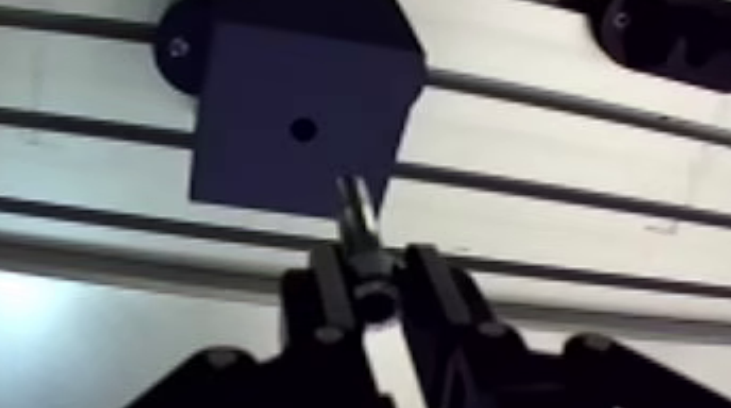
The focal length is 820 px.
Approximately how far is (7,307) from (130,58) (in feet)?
0.51

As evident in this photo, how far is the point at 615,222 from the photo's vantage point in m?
0.43

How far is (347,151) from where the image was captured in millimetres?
302

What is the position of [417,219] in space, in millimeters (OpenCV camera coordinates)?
(26, 8, 412)

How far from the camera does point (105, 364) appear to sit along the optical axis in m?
0.42

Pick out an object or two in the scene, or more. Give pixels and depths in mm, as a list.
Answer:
- dark blue-grey block (300, 88): 285 mm

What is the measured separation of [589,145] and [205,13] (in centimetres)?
20.1

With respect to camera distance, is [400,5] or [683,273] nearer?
[400,5]

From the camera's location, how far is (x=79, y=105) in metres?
0.35

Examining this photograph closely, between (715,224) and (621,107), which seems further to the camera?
(715,224)

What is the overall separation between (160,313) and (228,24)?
193mm

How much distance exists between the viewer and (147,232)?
1.297 feet

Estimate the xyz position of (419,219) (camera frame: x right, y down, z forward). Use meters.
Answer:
(0.027, 0.008, 0.412)

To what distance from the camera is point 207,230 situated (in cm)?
40.4

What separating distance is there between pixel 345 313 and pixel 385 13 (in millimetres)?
190

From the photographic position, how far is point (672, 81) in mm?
389

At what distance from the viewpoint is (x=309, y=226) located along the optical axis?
0.41 metres

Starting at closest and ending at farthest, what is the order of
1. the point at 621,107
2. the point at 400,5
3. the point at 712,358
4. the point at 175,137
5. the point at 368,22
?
1. the point at 368,22
2. the point at 400,5
3. the point at 175,137
4. the point at 621,107
5. the point at 712,358
